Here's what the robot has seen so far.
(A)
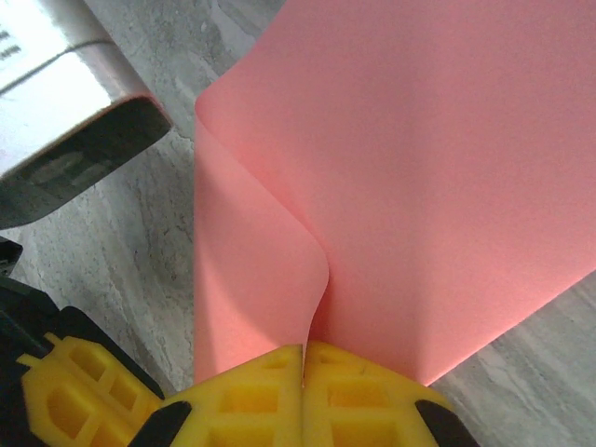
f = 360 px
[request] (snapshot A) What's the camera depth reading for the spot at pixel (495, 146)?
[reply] 75 millimeters
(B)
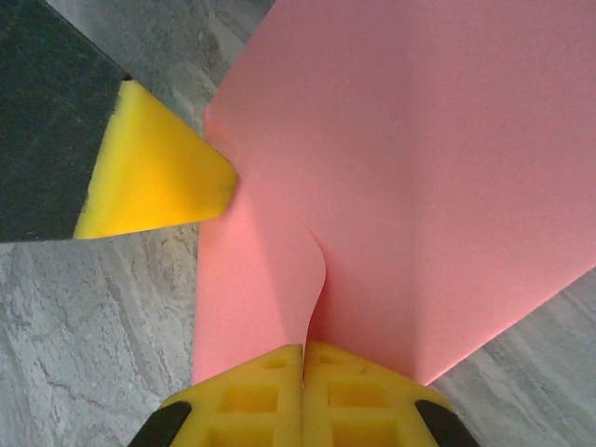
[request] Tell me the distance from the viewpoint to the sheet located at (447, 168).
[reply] 79 millimeters
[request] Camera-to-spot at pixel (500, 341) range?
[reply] 75 millimeters
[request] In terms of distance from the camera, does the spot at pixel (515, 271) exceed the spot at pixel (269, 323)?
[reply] No
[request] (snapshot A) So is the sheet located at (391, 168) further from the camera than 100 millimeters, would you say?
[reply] No
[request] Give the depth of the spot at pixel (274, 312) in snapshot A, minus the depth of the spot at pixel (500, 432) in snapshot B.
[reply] 24 millimeters
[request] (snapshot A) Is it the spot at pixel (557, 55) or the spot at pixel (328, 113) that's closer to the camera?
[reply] The spot at pixel (557, 55)
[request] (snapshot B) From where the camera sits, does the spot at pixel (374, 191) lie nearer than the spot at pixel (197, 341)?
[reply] Yes
